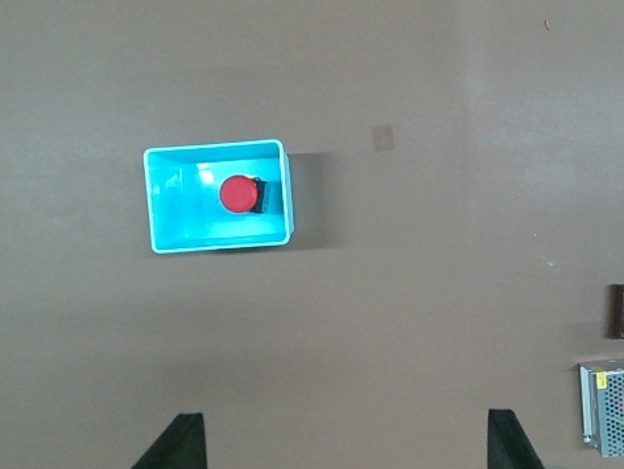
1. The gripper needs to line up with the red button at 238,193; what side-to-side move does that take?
13.6 centimetres to the left
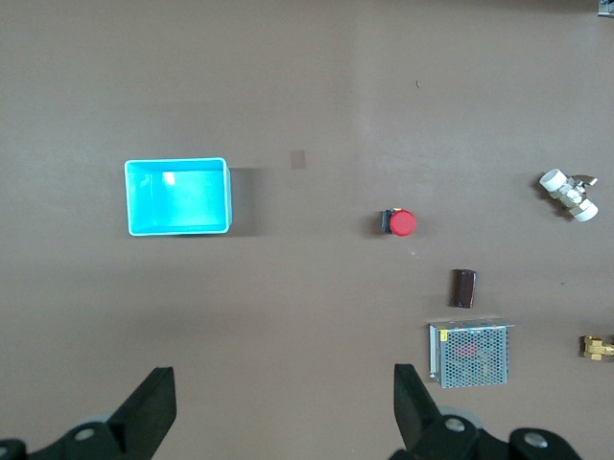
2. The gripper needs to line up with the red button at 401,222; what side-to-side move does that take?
14.2 centimetres to the right
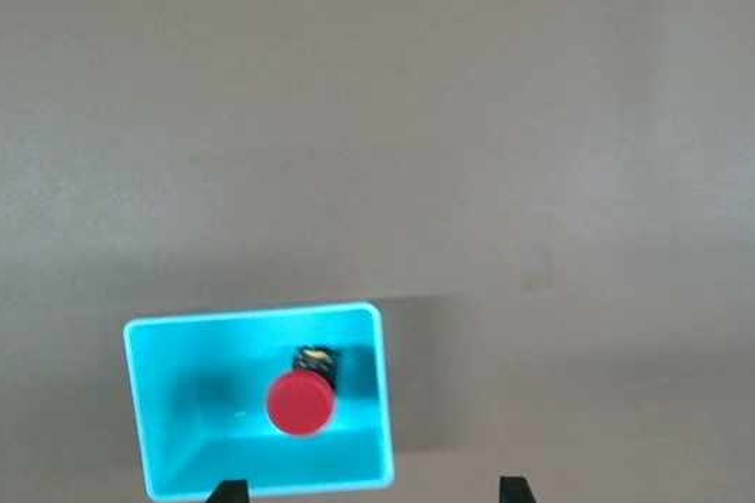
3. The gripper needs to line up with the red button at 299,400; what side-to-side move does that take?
5.1 centimetres to the left
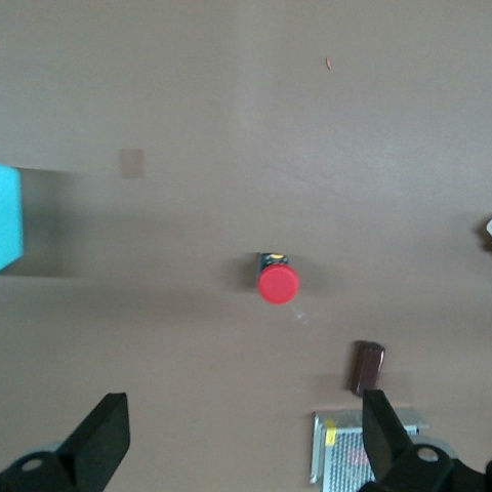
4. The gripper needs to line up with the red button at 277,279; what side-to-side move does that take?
1.4 centimetres to the right
